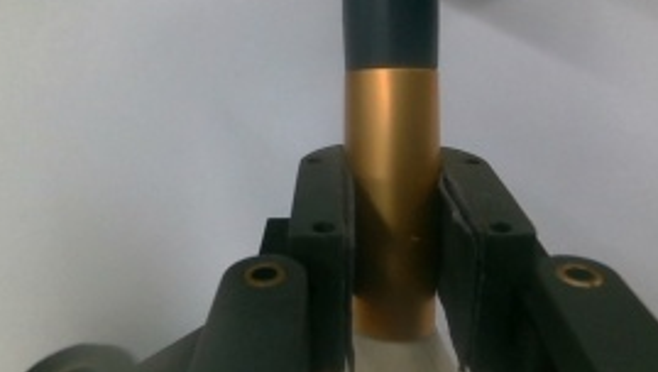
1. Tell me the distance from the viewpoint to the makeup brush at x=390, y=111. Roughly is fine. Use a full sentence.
Seen from the camera, the makeup brush at x=390, y=111 lies at a depth of 3 inches.
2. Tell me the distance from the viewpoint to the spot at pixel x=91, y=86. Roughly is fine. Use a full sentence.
Seen from the camera, the spot at pixel x=91, y=86 lies at a depth of 10 inches.
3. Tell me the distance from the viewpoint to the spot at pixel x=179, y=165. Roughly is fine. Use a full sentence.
Seen from the camera, the spot at pixel x=179, y=165 lies at a depth of 8 inches.
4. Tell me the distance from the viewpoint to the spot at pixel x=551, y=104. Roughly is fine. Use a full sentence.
Seen from the camera, the spot at pixel x=551, y=104 lies at a depth of 8 inches.
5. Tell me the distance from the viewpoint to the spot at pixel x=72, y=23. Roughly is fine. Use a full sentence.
Seen from the camera, the spot at pixel x=72, y=23 lies at a depth of 11 inches.
